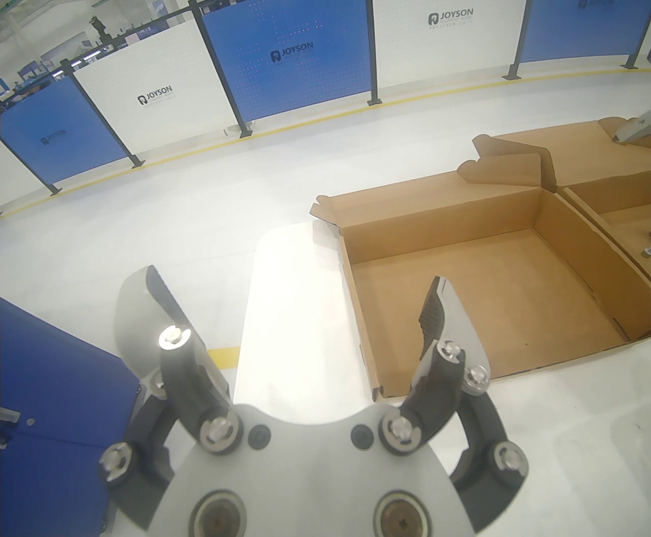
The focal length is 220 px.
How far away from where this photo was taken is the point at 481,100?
204.4 centimetres

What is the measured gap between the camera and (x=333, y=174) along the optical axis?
5.672 feet

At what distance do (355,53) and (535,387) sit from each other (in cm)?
268.4

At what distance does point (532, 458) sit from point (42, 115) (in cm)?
414.1

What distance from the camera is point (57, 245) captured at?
1947 millimetres

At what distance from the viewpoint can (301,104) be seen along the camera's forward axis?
230.6 centimetres

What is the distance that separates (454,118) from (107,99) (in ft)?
10.997

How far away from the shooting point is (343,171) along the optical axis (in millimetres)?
1730

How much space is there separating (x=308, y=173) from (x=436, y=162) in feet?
3.022

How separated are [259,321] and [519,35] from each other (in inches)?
140.50

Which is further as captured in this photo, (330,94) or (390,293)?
(330,94)

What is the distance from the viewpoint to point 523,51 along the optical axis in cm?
228.1

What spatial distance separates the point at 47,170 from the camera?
9.181ft

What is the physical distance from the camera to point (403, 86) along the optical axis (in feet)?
7.846

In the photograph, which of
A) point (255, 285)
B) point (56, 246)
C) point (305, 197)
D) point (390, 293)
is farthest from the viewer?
point (56, 246)

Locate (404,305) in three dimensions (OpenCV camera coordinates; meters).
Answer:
(0.135, 0.057, 0.336)

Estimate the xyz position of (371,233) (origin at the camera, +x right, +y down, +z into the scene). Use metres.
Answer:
(0.097, -0.055, 0.374)

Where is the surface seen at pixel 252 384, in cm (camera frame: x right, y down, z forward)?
(-8.4, 16.1, 31.1)

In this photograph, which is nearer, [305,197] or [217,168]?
[305,197]

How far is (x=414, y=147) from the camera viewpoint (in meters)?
1.726

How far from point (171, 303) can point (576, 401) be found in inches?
15.07

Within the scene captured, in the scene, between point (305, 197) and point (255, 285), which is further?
point (305, 197)

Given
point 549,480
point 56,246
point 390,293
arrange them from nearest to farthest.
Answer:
1. point 549,480
2. point 390,293
3. point 56,246
